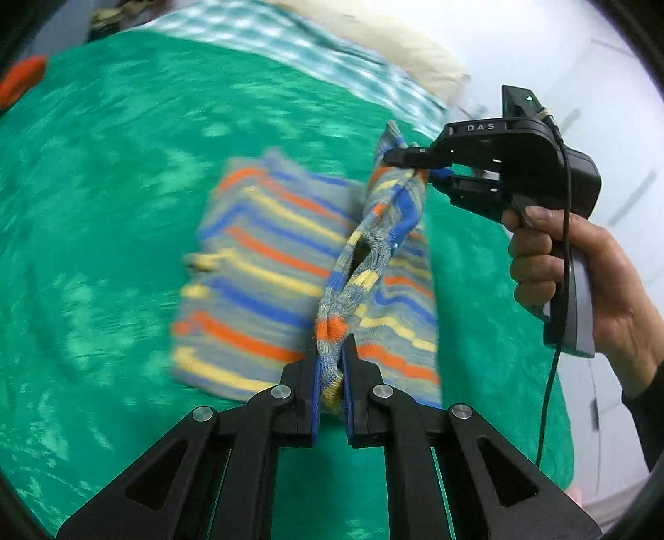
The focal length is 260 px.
Q: Please identify which of the spot at pixel column 532, row 212 and the spot at pixel column 357, row 77 is nearest the camera. Reply in plain English.
A: The nearer one is the spot at pixel column 532, row 212.
Q: If you stretched a string from the spot at pixel column 226, row 77 straight to the spot at pixel column 357, row 77, how long would it be (cm)? Reply in plain English.
A: They're about 81.1 centimetres apart.
Q: what's the real distance the spot at pixel column 332, row 138 to the spot at pixel column 217, row 245
(Unit: cm) Reply in plain English.
A: Around 36.9 centimetres, point to point.
Q: hey which is further back, the spot at pixel column 332, row 138 or the spot at pixel column 217, row 245
Reply in plain English.
A: That would be the spot at pixel column 332, row 138.
Q: Report the depth value at the spot at pixel column 291, row 471. (Unit: cm) Reply in plain English.
A: Depth: 14.6 centimetres.
Q: Find the distance between the spot at pixel column 135, row 153 and the spot at pixel column 532, row 212. (Unit: cm) Reply in plain English.
A: Just about 40.6 centimetres.
Q: For this image, determine the depth of the spot at pixel column 226, row 77. (Unit: cm) Reply in plain English.
A: About 44.5 centimetres from the camera.
Q: Estimate the distance between the camera and the spot at pixel column 135, row 153. (Unit: cm) Reply in plain English.
A: Its depth is about 21.8 centimetres.
